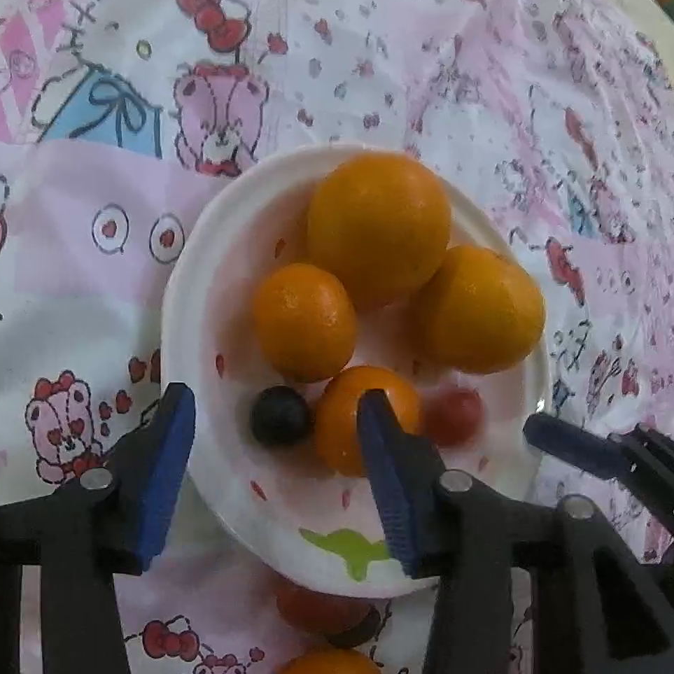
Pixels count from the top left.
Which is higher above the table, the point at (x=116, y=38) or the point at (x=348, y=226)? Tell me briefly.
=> The point at (x=348, y=226) is higher.
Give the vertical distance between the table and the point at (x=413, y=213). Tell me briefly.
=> It's 1.3 inches up.
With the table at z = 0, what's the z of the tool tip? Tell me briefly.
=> The drop is 0.7 inches.
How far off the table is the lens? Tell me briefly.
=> The camera is at 5.7 inches.
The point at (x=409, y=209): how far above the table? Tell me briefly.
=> Its height is 1.4 inches.
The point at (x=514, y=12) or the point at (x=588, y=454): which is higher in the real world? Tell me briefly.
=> It's the point at (x=588, y=454).
